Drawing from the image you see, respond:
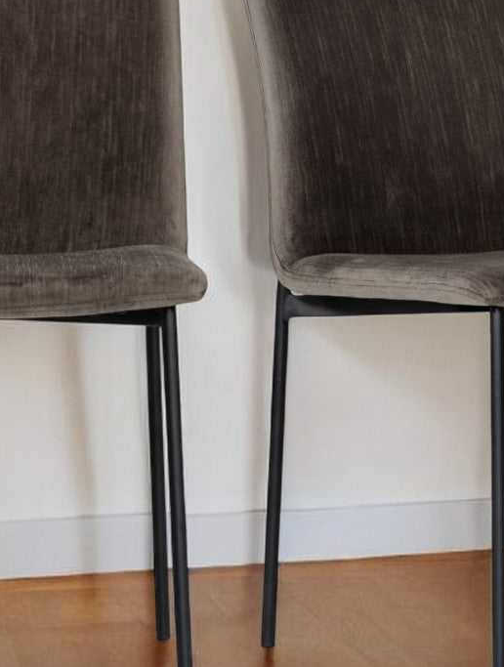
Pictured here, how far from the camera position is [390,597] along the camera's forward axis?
7.59 feet

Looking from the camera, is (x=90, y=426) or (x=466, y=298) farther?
(x=90, y=426)

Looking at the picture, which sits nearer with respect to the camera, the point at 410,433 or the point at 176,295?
the point at 176,295

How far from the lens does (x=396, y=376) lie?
2.47m

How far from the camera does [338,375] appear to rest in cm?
245

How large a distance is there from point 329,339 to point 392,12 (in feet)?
1.59

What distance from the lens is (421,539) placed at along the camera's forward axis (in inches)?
97.8

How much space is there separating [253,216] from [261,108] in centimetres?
15

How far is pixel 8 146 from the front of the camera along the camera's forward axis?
214 cm

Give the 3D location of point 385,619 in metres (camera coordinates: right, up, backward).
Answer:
(0.17, -0.35, -2.23)

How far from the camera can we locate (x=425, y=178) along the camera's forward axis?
7.17 ft

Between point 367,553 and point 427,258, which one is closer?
point 427,258

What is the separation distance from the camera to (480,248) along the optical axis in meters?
2.20

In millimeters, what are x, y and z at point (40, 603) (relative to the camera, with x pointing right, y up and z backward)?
(-268, -342, -2290)

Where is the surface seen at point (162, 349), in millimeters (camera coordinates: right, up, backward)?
(-95, -16, -1910)

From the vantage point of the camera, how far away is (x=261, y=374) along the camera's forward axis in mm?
2427

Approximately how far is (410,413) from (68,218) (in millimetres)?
607

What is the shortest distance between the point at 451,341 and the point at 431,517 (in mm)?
246

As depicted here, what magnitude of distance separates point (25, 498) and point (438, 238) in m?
0.65

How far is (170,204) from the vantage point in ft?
6.95

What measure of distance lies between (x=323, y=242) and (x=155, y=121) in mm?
249
